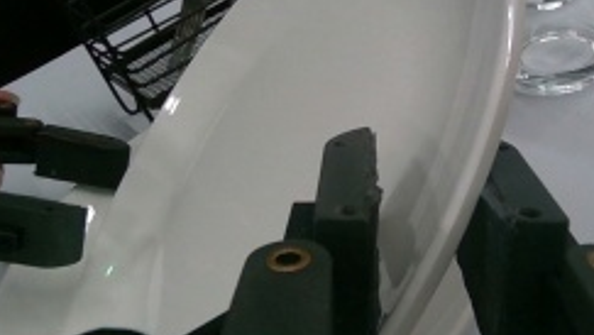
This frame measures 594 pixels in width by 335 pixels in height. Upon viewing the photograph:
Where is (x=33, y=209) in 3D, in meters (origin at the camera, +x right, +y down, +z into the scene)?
(-0.090, 0.014, 0.196)

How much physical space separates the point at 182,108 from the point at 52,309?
0.09 meters

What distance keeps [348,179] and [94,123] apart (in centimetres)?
32.0

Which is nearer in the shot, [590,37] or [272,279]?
[272,279]

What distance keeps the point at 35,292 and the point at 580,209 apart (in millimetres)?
209

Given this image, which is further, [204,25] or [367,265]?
[204,25]

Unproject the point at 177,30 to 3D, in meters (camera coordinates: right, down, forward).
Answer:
(-0.074, -0.087, 0.345)

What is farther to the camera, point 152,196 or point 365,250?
point 152,196

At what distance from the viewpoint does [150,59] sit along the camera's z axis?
354 millimetres

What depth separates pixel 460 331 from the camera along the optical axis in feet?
0.53

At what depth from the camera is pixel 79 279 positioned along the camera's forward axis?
0.724 ft

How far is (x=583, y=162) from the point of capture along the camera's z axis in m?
0.20

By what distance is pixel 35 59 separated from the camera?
114.5cm

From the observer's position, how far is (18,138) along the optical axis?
25.6 cm

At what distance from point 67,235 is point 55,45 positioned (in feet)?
3.53

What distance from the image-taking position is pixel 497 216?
7.5 cm

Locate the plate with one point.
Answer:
(319, 99)

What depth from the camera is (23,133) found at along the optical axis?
0.836 feet
